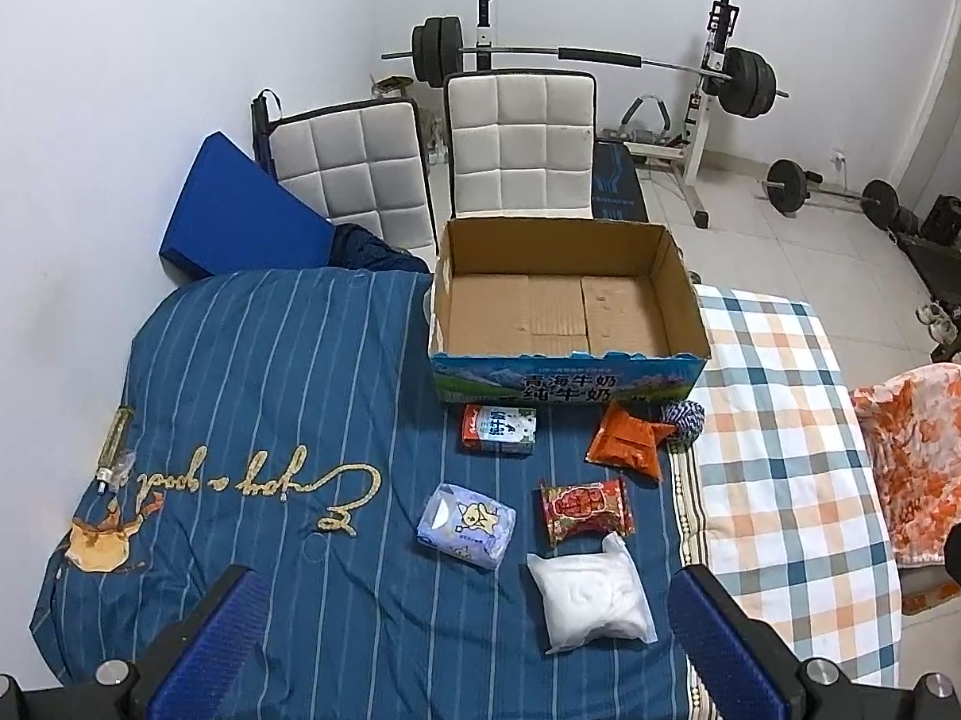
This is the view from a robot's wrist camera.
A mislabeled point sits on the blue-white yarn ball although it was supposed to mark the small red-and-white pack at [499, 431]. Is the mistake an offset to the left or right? right
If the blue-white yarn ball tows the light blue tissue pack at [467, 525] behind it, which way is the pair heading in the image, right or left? right
